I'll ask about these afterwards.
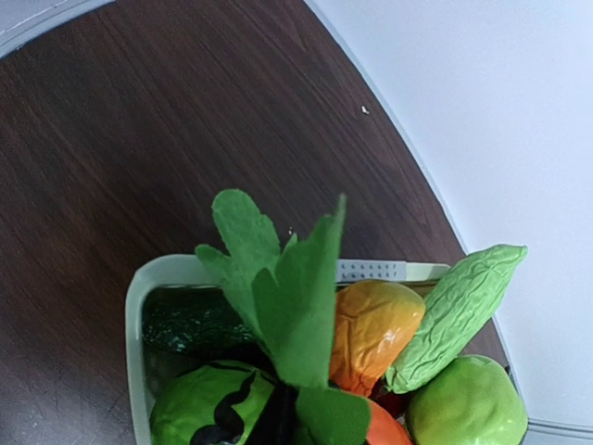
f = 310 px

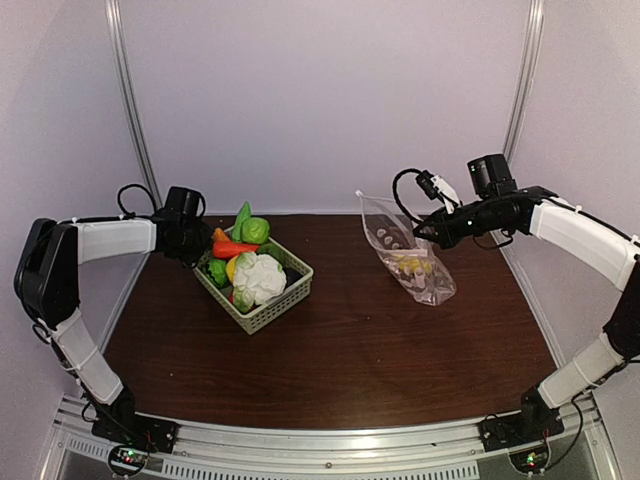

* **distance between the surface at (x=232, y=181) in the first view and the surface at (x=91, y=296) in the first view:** 0.12 m
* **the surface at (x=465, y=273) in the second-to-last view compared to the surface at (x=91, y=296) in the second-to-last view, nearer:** The surface at (x=91, y=296) in the second-to-last view
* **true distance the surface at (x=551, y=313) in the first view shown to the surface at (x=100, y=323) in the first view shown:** 0.56 m
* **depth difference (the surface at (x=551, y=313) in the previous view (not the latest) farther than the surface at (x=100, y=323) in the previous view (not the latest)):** 0.23 m
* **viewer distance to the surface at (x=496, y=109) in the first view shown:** 0.27 m
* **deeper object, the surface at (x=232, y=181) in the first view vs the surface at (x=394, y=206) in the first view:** The surface at (x=394, y=206) in the first view
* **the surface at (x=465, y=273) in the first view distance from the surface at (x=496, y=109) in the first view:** 0.21 m
